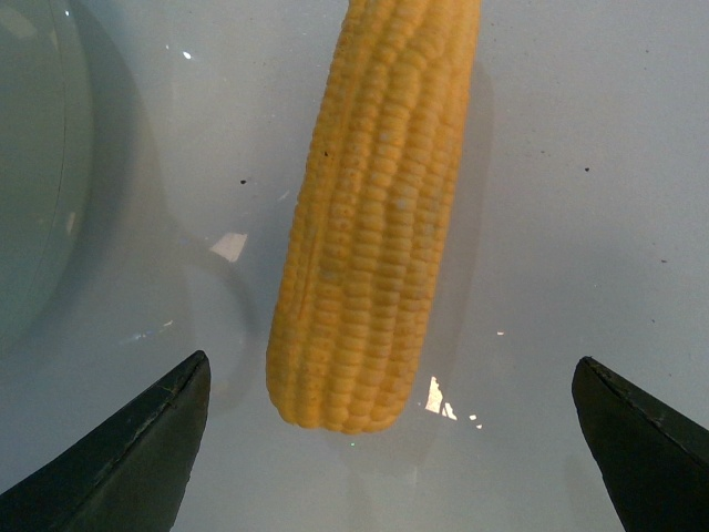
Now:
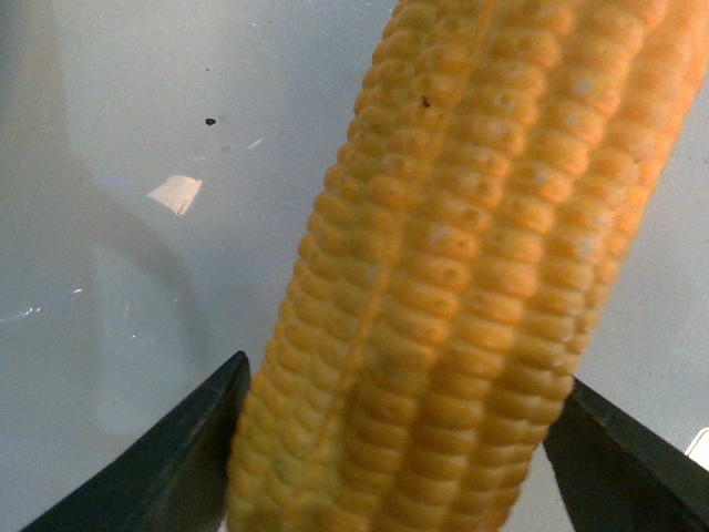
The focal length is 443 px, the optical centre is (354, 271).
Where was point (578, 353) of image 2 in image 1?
[419, 259]
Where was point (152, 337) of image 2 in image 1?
[221, 316]
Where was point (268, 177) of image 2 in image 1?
[280, 209]
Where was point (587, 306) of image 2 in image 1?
[416, 233]
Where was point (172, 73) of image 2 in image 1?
[220, 158]
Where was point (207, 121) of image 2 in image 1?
[241, 182]
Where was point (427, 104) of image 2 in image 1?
[326, 154]
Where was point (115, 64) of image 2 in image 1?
[189, 158]
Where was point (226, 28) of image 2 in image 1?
[247, 128]
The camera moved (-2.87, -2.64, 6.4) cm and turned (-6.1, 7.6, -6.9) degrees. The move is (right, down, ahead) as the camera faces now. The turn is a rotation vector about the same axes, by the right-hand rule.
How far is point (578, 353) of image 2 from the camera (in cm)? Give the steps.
In image 1: (419, 259)
Lens distortion: small
With the camera's turn undone = (419, 259) rotated by (6.1, -7.6, 6.9) degrees = (364, 216)
Disparity in x = 364 - 578 = -214 px
Pixels from centre = 364 - 354 = 10 px
Depth = (focal length · move right - pixels from centre · move ahead) / disparity = (443 · (-2.87) - 10 · 6.4) / (-214) = (-1271.41 - 64) / (-214) = -1335.41 / (-214) = 6.2 cm
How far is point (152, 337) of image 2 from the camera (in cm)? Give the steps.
In image 1: (221, 316)
Lens distortion: small
With the camera's turn undone = (221, 316) rotated by (6.1, -7.6, 6.9) degrees = (153, 249)
Disparity in y = 249 - 337 = -88 px
Pixels from centre = 249 - 271 = -22 px
Depth = (focal length · move down - pixels from centre · move ahead) / disparity = (443 · (-2.64) - (-22) · 6.4) / (-88) = (-1169.52 - (-140.8)) / (-88) = -1028.72 / (-88) = 11.7 cm
